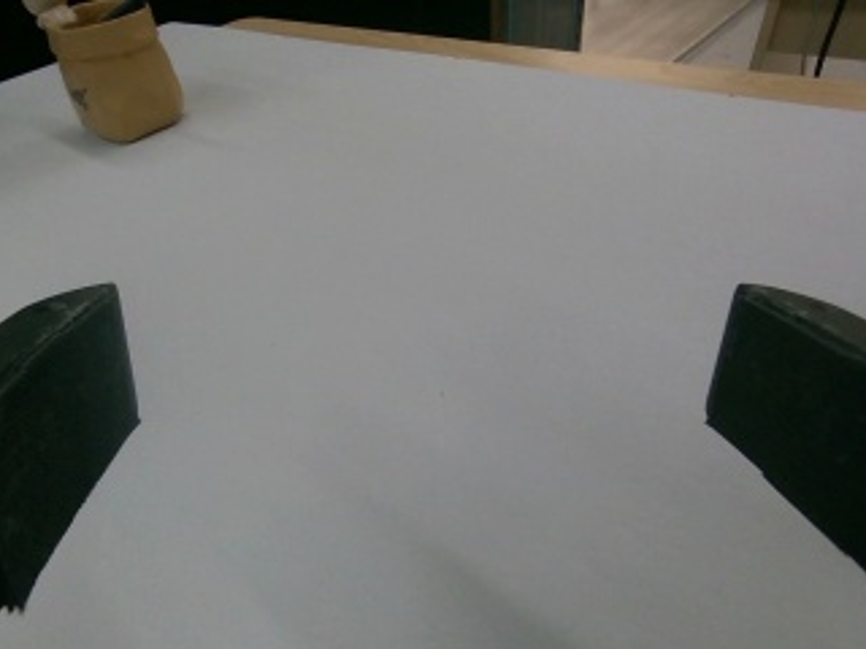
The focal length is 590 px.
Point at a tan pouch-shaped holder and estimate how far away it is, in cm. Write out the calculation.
Pixel: (120, 79)
Endpoints: (66, 88), (164, 49)
Size in the image = √((164 - 66)² + (88 - 49)²) = 105 px
True size ≈ 7.2 cm
Depth = focal length × true size / size in the image = 590 × 7.2 / 105 = 40.5 cm
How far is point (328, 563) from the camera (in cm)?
16.1
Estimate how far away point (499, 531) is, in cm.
16.2
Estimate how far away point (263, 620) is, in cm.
15.1
